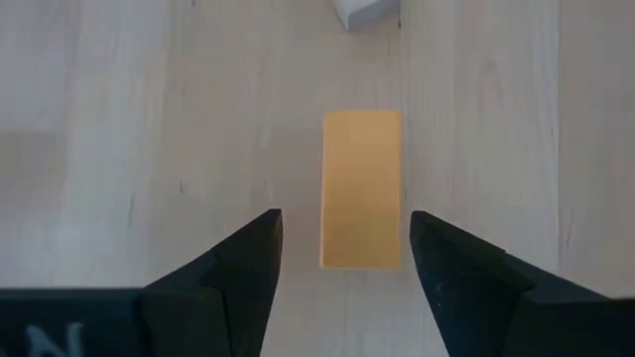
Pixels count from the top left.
(1) What distance is the orange block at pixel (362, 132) from the robot's fingertips?
Solution: 0.038 m
